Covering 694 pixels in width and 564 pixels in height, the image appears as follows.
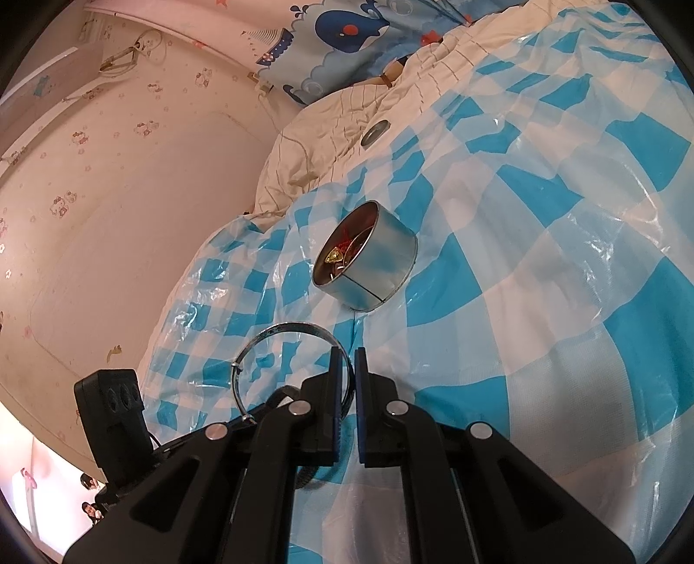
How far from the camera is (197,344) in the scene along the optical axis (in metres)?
0.443

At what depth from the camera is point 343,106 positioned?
0.847 metres

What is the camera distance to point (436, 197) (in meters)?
0.211

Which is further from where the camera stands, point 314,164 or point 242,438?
point 314,164

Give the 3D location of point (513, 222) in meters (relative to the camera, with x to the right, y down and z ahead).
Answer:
(0.094, -0.039, 0.127)

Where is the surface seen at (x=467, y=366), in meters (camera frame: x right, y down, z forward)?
(0.063, 0.039, 0.127)

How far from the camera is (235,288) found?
511mm

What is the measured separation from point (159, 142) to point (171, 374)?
103.4 cm

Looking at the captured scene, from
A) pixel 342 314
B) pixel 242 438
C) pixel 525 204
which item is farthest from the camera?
pixel 342 314

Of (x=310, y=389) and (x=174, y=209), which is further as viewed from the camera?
(x=174, y=209)

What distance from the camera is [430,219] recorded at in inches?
8.60

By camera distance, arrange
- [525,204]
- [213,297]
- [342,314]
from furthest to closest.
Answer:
[213,297] → [342,314] → [525,204]

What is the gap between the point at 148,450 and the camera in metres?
0.144

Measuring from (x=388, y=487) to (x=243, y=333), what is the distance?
0.396 m

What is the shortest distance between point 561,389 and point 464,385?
5.2 centimetres

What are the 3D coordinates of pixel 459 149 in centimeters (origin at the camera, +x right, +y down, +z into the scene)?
(10.5, -13.4, 21.1)

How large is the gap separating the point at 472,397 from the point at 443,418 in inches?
0.69

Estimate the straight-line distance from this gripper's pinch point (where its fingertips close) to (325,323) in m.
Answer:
0.161

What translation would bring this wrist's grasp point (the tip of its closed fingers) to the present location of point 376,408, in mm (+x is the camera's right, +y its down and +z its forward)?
(8, 3, -46)

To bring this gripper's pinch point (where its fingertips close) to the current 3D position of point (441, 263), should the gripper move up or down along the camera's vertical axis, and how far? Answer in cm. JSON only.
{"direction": "up", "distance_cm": 5.6}

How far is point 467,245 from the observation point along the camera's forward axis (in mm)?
164

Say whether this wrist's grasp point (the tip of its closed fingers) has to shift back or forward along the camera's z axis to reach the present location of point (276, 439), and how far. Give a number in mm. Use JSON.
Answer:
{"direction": "back", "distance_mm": 65}

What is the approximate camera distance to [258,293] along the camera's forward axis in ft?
1.699

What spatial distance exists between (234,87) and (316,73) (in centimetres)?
48.4

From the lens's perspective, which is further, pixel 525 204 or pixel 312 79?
pixel 312 79

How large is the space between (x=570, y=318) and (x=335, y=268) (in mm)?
223

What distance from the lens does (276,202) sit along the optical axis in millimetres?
775
